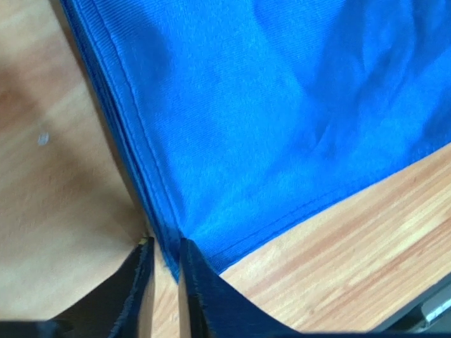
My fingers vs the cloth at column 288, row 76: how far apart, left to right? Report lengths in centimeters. right by 4.1
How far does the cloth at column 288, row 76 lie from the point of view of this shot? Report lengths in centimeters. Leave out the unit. 13.9
